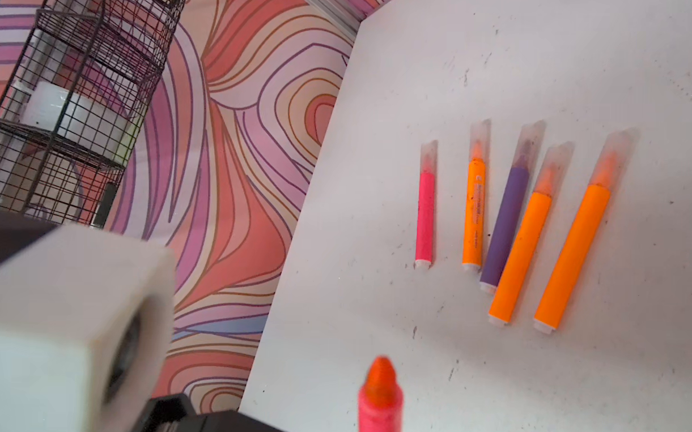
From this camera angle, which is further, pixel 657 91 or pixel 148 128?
pixel 148 128

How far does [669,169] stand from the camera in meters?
0.226

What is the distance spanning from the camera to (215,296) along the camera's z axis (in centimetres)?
63.7

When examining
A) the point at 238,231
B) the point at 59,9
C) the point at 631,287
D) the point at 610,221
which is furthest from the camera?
the point at 238,231

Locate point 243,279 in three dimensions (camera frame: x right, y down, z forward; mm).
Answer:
(-174, 105, 662)

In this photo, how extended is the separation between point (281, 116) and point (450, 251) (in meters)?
0.454

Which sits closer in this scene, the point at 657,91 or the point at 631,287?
the point at 631,287

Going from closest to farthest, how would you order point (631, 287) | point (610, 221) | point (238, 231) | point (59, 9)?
point (631, 287) → point (610, 221) → point (59, 9) → point (238, 231)

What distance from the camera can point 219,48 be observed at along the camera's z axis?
64.7 centimetres

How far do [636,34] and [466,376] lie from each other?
0.890 feet

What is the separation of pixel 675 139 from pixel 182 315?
633 mm

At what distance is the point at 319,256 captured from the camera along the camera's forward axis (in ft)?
1.781

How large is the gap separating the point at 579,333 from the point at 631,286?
0.041m

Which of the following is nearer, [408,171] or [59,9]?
[408,171]

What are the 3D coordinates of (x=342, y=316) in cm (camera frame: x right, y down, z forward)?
(-0.4, 11.3, 44.8)

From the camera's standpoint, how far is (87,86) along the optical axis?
1.766 feet

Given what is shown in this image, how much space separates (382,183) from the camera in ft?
1.577

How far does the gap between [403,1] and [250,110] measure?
297mm

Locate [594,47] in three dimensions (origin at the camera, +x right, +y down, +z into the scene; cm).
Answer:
(19.9, -12.5, 30.0)

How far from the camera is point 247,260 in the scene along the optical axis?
2.183 ft

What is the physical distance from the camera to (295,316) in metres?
0.539

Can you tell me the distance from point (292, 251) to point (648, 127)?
485mm

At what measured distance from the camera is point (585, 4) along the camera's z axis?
0.324 meters
